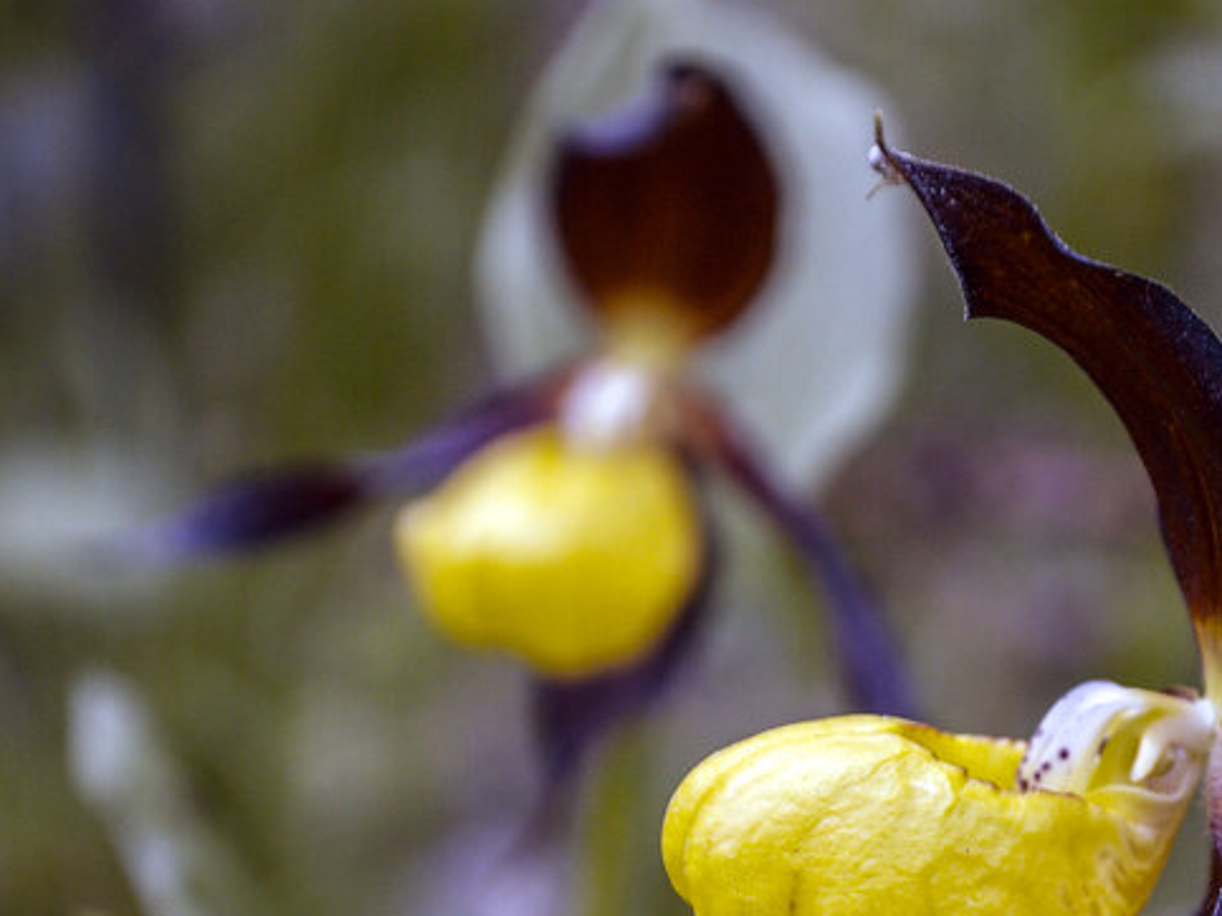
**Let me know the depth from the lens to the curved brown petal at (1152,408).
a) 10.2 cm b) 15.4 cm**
b)

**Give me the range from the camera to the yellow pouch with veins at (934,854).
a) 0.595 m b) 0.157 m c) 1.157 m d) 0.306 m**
b)

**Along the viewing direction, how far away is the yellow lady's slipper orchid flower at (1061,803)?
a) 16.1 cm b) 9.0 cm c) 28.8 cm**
a)

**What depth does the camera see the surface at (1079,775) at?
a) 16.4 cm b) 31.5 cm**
a)

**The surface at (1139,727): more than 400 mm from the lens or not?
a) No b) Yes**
a)

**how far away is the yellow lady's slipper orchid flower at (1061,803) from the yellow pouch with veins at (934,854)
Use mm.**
10 mm

